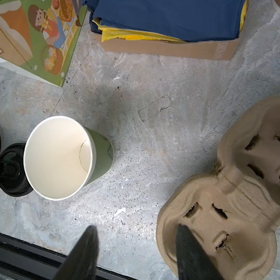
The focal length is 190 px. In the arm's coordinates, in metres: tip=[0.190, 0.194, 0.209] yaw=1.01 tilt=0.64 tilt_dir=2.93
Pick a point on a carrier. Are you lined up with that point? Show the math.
Carrier: at (269, 171)
Spot straight below the gripper: (167, 180)
Error right in the image ≈ 0.124 m
Error up in the image ≈ 0.017 m
Image right, in the arm's axes = (cos(yaw), sin(yaw)) = (cos(1.01), sin(1.01)) = (0.532, 0.847)
Image up, in the arm's axes = (-sin(yaw), cos(yaw)) = (-0.847, 0.532)
Move = error right × image right + error up × image up = 0.124 × (0.532, 0.847) + 0.017 × (-0.847, 0.532) = (0.052, 0.114) m
New position = tip + move = (0.190, 0.194) + (0.052, 0.114) = (0.242, 0.308) m
Distance to move = √(0.052² + 0.114²) = 0.125 m
Lined up (within 0.02 m)? 0.125 ≥ 0.02, so no
